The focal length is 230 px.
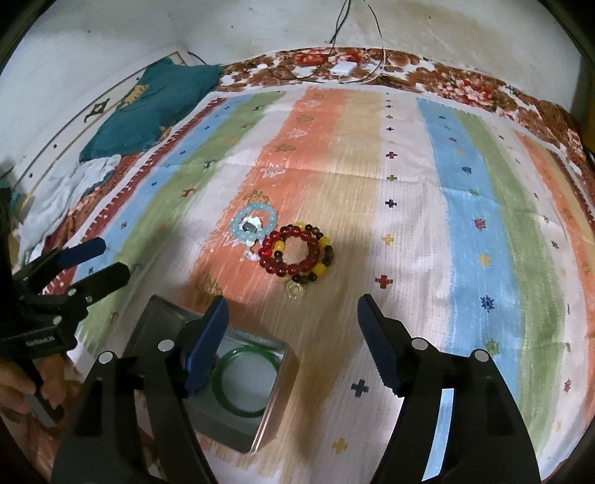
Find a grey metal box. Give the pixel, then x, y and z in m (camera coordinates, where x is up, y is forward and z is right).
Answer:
(238, 387), at (-0.140, 0.186, -0.056)

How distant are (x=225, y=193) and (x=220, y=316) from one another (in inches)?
11.24

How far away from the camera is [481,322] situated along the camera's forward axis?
178mm

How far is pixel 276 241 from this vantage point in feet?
0.915

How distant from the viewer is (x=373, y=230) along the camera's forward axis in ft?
0.885

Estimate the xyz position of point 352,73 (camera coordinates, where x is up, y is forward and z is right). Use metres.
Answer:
(0.588, 0.613, 0.194)

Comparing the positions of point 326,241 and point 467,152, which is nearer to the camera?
point 326,241

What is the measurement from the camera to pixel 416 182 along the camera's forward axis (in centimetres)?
30.2

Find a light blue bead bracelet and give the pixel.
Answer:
(255,223)

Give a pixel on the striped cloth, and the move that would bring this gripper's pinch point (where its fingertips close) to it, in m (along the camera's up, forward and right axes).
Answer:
(465, 223), offset (0.064, 0.121, 0.230)

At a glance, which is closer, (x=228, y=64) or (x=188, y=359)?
(x=188, y=359)

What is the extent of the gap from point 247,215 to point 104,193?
18.54 inches

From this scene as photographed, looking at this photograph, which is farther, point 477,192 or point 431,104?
point 431,104

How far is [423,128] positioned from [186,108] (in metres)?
0.727

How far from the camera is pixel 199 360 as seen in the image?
0.076 meters

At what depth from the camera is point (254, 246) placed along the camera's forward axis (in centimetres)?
28.4

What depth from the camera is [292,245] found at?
0.275 metres

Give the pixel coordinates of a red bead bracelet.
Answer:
(294, 253)

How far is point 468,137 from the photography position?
0.365 meters

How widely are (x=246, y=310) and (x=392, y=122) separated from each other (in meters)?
0.463

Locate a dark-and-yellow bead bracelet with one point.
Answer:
(324, 257)

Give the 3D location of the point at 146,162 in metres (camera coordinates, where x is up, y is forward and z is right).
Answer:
(0.218, 0.491, -0.401)
